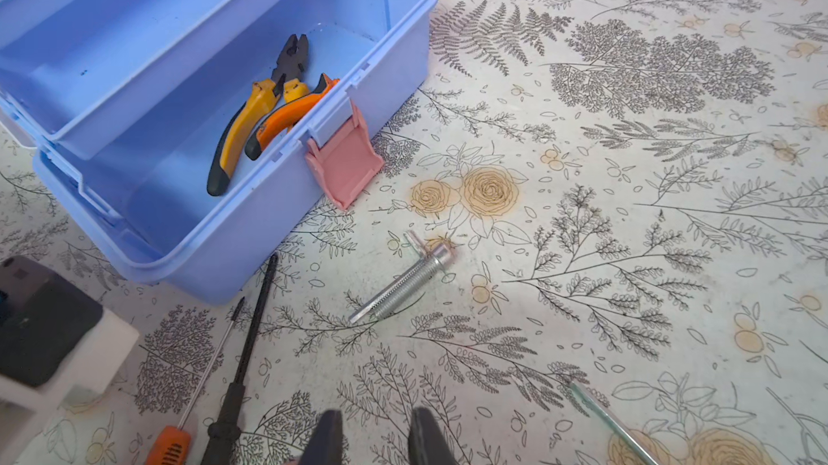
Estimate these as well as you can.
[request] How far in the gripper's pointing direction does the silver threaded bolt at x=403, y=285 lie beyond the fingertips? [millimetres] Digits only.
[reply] 130
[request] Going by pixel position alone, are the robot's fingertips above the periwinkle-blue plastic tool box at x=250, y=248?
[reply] no
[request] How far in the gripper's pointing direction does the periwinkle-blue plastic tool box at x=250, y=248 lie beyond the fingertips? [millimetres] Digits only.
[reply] 146
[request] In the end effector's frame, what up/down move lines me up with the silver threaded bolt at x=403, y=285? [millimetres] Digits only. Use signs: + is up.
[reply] -55
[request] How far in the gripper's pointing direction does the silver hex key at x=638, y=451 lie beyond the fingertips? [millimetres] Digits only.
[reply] 54
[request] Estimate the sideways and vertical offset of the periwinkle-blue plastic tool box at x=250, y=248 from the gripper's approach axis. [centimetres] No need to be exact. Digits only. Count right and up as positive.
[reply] -8, -4
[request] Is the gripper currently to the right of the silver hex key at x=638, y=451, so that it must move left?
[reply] no
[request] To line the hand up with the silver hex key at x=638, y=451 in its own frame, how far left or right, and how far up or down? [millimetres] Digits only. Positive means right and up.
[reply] 130, -92
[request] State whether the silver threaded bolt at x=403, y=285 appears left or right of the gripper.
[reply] right
